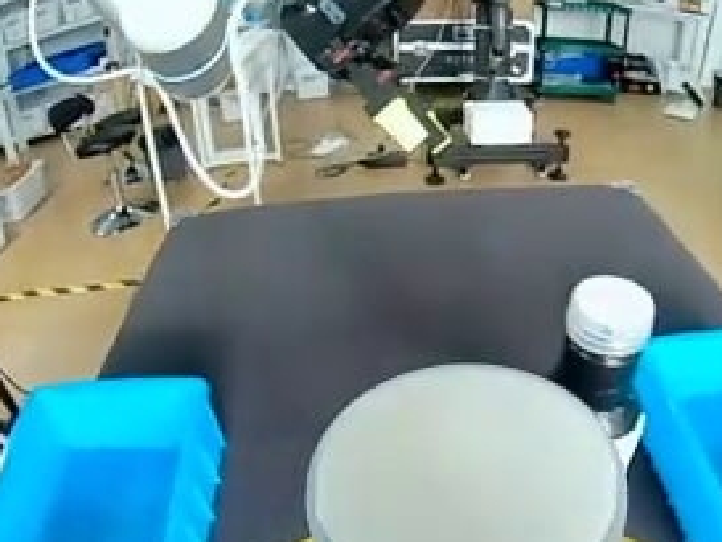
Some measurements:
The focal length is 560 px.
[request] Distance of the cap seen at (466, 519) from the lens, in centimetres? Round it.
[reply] 7 cm
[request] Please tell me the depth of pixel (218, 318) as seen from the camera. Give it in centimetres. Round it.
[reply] 58 cm
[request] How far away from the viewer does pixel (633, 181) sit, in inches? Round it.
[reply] 98 in
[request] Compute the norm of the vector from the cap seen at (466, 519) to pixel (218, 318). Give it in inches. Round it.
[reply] 21 in
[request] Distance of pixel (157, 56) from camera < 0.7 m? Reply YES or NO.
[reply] YES
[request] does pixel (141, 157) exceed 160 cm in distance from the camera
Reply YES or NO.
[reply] YES
